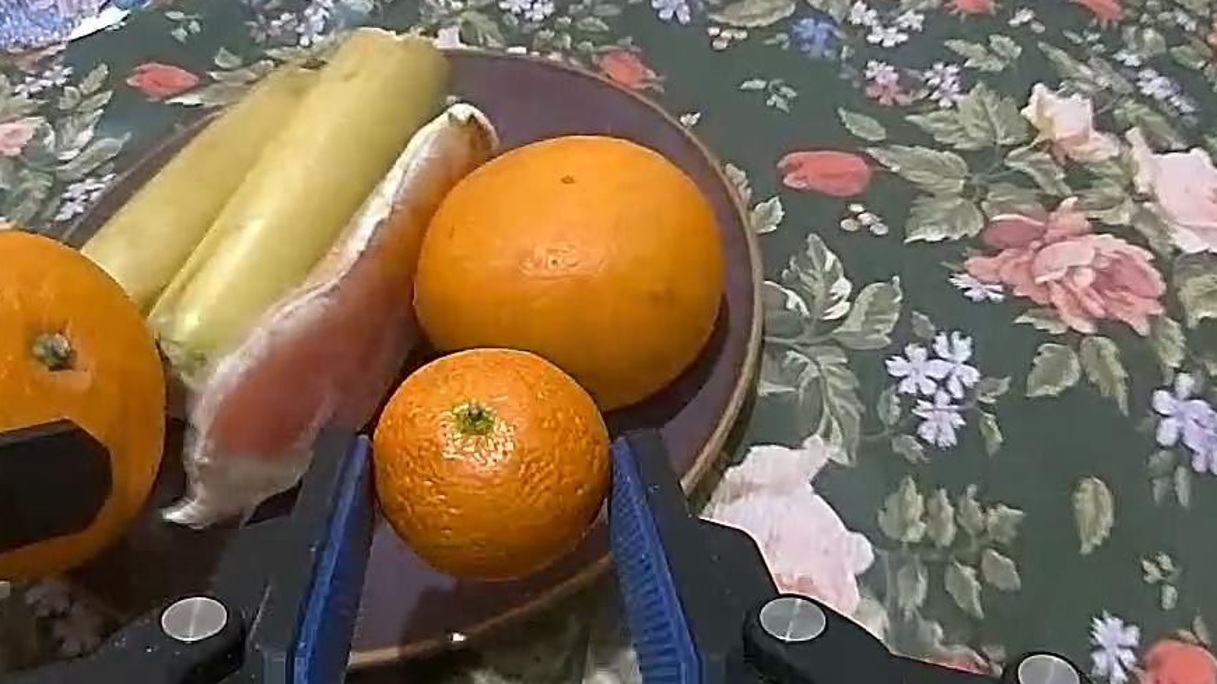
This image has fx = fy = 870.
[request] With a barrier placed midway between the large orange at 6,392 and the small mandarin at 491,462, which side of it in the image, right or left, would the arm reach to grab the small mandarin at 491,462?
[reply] right
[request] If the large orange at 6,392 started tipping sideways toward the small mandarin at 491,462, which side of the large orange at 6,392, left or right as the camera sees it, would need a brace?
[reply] right
